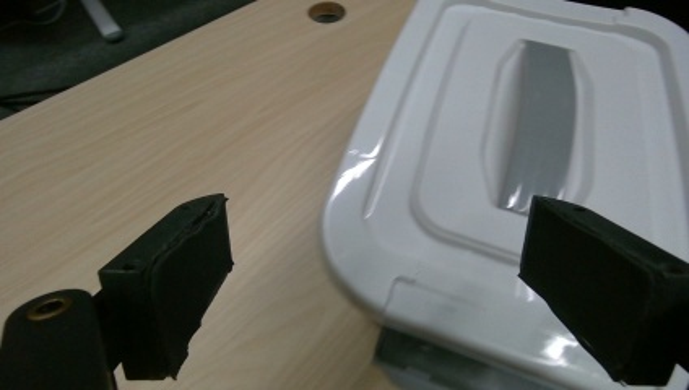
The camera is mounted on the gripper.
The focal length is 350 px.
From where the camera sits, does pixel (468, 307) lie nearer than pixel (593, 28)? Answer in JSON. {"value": true}
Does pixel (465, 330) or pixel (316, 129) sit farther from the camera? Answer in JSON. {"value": "pixel (316, 129)"}
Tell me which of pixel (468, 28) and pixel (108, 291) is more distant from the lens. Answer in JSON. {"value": "pixel (468, 28)"}
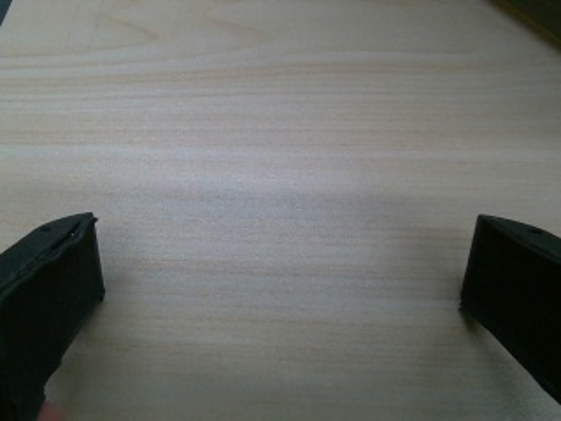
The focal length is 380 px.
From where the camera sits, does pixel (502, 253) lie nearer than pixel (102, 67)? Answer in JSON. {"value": true}
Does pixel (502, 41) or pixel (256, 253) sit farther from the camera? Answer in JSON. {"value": "pixel (502, 41)"}
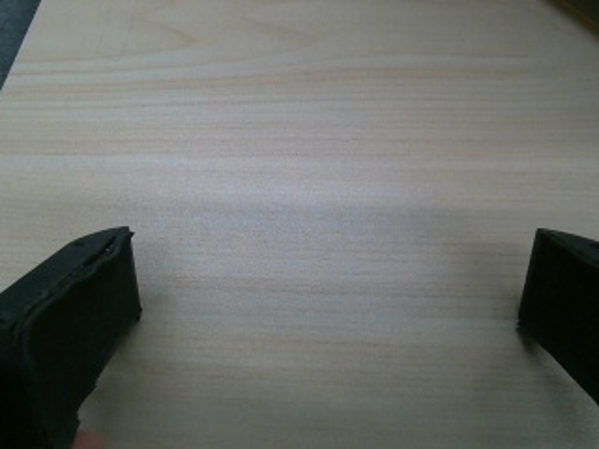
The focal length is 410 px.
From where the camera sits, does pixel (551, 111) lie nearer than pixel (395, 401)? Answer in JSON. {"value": false}
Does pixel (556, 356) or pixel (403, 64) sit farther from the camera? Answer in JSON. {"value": "pixel (403, 64)"}
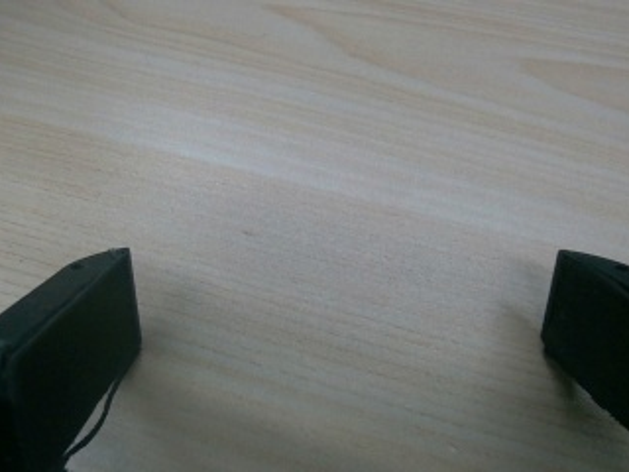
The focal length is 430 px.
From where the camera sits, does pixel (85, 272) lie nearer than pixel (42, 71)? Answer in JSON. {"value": true}
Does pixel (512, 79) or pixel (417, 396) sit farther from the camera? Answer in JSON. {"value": "pixel (512, 79)"}
